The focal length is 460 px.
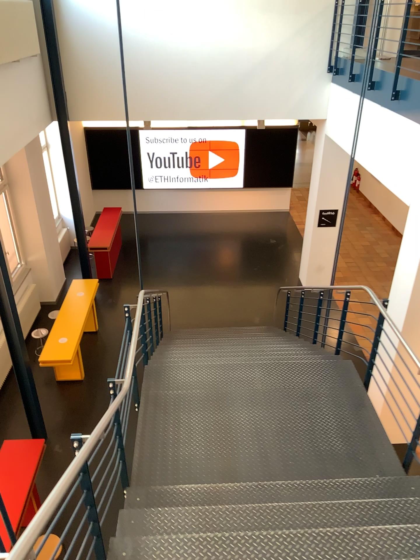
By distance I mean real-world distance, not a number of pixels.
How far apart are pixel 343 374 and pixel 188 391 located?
1561 mm

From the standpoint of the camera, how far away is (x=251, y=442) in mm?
3881

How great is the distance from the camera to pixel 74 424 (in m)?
2.40

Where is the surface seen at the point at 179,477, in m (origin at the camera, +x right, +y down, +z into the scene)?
(-0.23, 1.54, 3.53)

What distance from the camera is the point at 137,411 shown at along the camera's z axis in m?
4.19

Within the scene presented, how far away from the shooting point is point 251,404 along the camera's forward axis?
14.0ft

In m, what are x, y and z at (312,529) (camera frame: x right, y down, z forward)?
(0.62, 1.52, 2.77)

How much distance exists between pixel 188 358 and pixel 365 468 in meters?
2.03

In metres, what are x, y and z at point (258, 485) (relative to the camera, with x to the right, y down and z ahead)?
(0.35, 1.52, 3.33)

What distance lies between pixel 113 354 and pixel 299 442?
67.4 inches

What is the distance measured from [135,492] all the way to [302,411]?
169cm

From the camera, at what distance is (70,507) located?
2.05 m

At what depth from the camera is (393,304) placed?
12.2 feet

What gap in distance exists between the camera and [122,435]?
3.37 meters

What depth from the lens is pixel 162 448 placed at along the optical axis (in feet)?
12.5

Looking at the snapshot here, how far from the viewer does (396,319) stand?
3654 mm
